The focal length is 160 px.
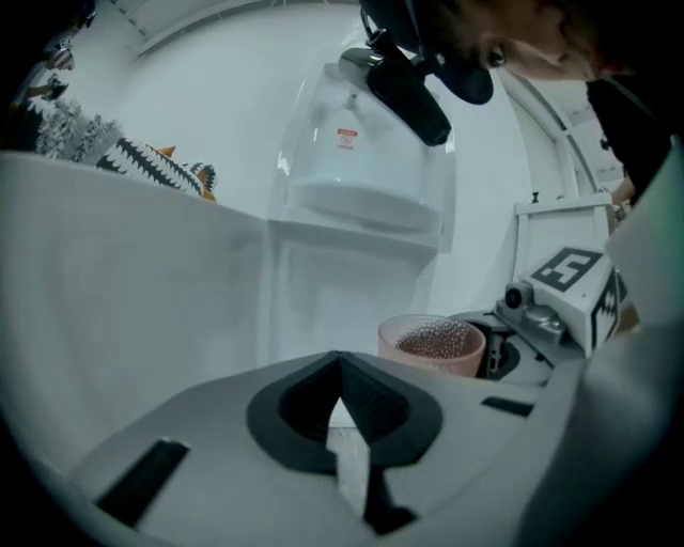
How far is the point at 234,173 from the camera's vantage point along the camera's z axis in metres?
0.482

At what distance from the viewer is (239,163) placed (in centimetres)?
47.8

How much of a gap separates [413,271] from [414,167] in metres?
0.190

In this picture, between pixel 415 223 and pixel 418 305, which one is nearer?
pixel 415 223

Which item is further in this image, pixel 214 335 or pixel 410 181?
pixel 410 181

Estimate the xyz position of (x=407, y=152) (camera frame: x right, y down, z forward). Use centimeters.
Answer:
(11.9, -22.0, 23.8)

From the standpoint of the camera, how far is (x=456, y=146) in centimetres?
47.9

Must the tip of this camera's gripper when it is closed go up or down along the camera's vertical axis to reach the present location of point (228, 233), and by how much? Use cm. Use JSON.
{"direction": "up", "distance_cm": 9.9}

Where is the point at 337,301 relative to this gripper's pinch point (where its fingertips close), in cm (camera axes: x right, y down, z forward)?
(-1.7, 0.0, 19.2)

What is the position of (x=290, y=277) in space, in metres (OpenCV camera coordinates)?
(-0.087, 0.006, 0.264)

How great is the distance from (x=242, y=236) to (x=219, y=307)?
3.82 inches

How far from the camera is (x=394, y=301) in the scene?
295mm

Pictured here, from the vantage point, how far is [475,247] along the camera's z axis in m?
0.510

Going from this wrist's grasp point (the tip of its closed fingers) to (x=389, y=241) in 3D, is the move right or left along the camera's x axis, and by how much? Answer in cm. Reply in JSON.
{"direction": "right", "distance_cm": 7.0}

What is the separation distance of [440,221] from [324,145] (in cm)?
22.5

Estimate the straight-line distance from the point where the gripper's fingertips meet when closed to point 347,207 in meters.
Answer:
0.164

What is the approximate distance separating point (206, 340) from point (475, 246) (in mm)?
790

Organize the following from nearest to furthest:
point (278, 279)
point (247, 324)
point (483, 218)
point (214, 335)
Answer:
point (214, 335), point (247, 324), point (278, 279), point (483, 218)

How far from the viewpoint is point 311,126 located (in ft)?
0.677

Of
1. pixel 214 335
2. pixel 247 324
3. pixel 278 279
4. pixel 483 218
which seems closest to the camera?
pixel 214 335

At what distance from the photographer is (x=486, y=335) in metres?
0.109

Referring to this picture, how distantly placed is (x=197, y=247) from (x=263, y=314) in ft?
0.442

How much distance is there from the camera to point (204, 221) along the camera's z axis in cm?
12.3

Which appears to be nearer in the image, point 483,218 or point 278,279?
point 278,279

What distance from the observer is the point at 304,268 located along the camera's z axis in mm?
269

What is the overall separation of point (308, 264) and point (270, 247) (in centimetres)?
7.0

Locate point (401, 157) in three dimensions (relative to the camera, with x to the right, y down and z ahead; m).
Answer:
(0.105, -0.206, 0.238)
